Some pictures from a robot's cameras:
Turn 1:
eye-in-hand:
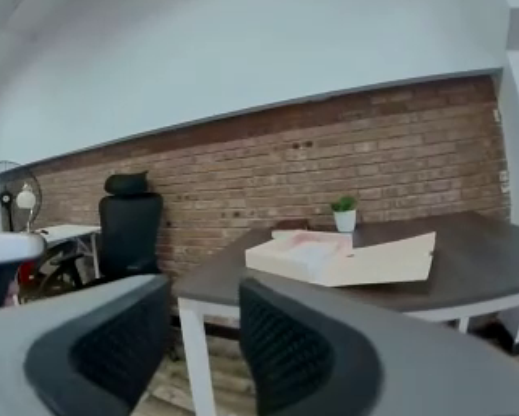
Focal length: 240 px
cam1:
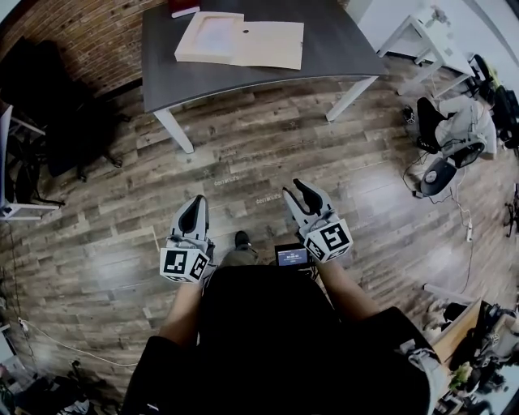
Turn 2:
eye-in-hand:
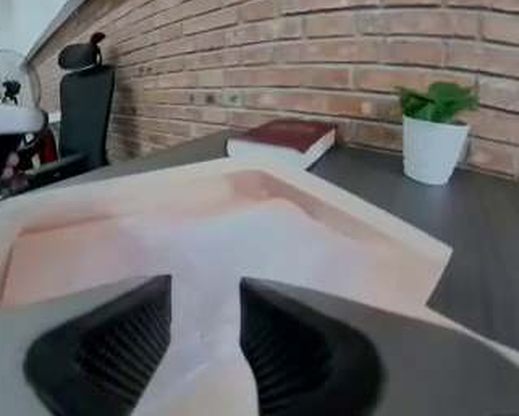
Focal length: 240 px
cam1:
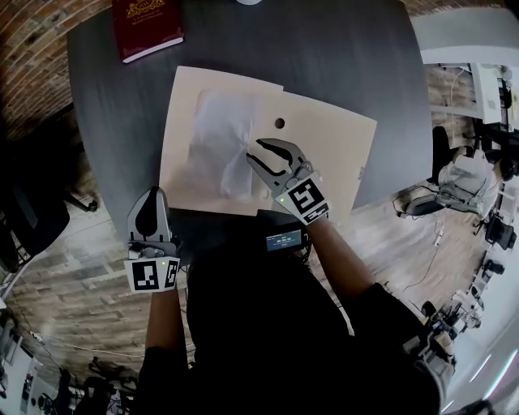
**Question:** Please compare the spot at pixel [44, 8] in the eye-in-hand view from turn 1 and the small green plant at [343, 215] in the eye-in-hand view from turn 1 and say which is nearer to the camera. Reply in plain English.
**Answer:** Should be the small green plant at [343, 215] in the eye-in-hand view from turn 1.

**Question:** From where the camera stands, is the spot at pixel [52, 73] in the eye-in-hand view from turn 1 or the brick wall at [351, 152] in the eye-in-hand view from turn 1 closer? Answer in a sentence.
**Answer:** It looks like the brick wall at [351, 152] in the eye-in-hand view from turn 1 is nearer.

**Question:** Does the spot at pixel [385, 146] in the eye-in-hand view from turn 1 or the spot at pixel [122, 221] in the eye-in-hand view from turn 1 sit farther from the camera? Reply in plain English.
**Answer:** The spot at pixel [122, 221] in the eye-in-hand view from turn 1.

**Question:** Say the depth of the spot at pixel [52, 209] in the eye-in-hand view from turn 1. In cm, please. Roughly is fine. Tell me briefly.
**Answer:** Close to 202 centimeters.

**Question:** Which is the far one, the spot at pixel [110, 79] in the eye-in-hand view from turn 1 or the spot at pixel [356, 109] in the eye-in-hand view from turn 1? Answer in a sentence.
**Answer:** The more distant is the spot at pixel [110, 79] in the eye-in-hand view from turn 1.

